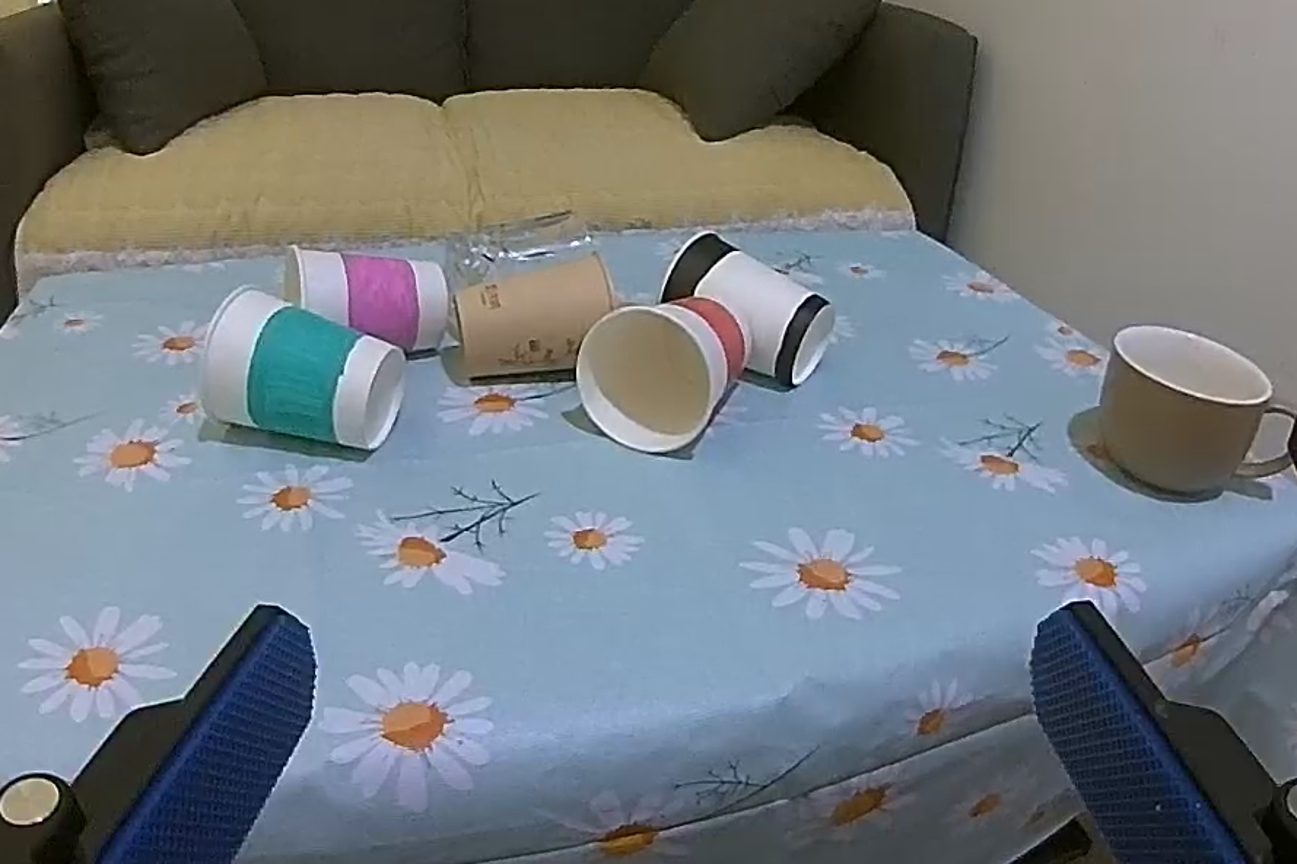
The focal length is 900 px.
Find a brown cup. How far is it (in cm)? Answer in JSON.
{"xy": [524, 318], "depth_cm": 49.4}
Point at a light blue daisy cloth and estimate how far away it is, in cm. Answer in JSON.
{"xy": [645, 721], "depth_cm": 30.2}
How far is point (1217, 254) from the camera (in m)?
0.815
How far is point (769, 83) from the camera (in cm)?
122.4
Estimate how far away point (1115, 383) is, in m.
0.461
